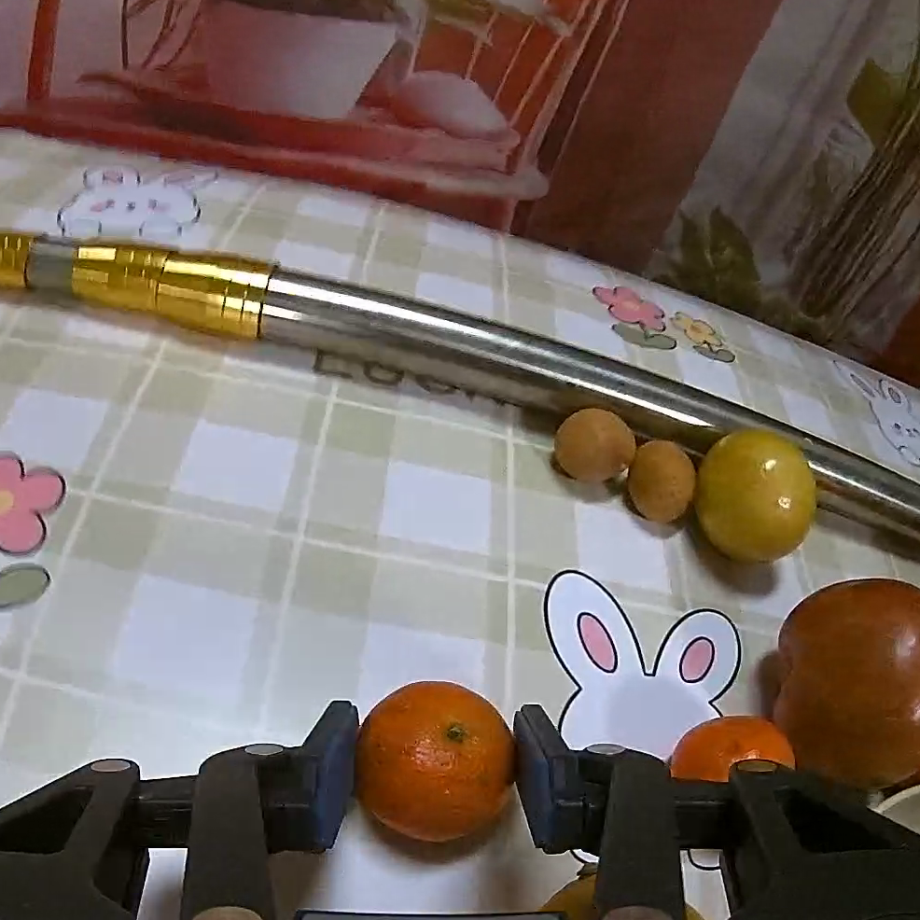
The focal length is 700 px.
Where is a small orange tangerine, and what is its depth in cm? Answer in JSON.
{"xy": [435, 759], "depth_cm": 13.8}
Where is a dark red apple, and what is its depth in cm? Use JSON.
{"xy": [865, 678], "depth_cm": 16.8}
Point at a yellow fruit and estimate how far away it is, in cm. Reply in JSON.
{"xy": [757, 495], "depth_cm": 22.1}
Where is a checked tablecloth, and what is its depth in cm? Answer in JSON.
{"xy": [165, 482], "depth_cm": 20.4}
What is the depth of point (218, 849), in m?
0.075
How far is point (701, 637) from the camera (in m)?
0.224
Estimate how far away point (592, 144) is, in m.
0.476
